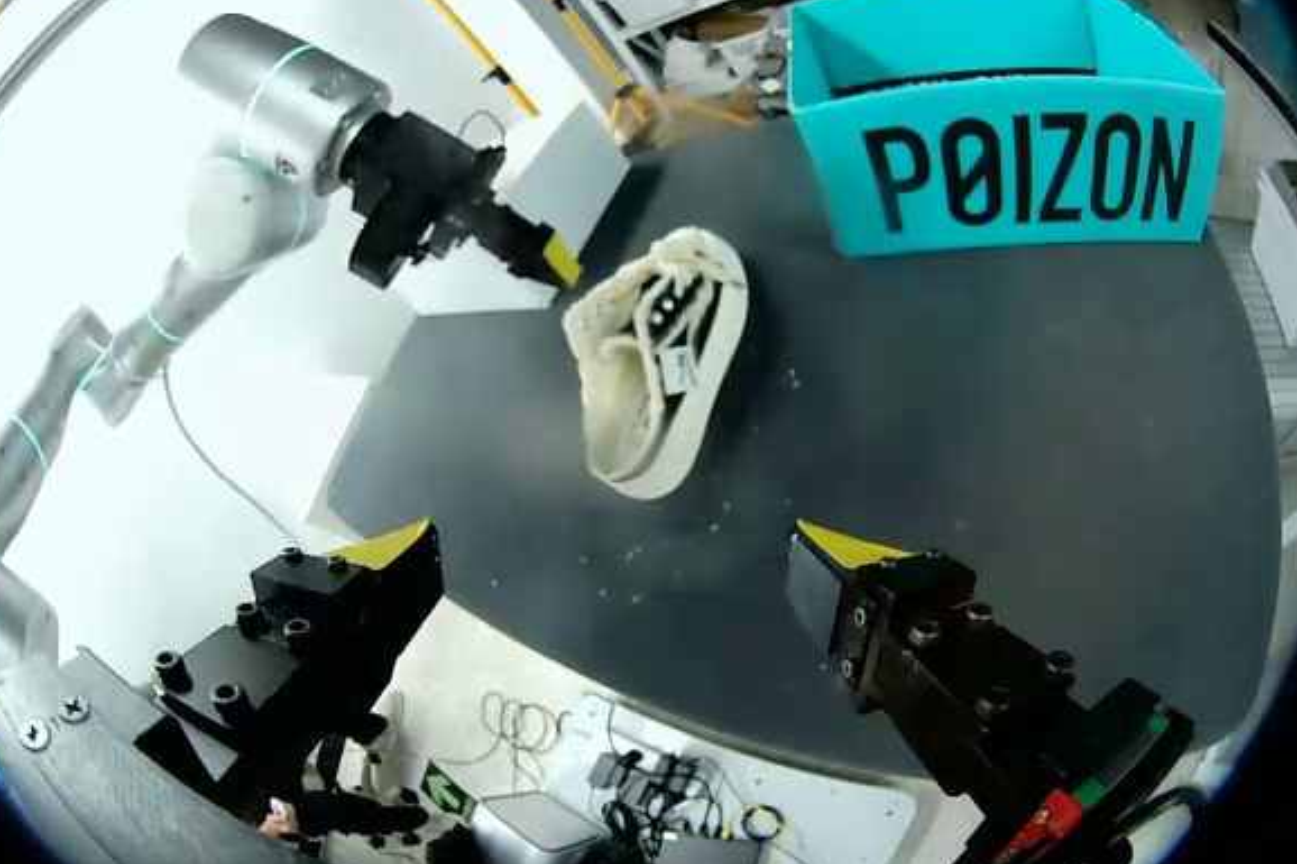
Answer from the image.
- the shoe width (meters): 0.140
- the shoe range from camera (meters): 0.350
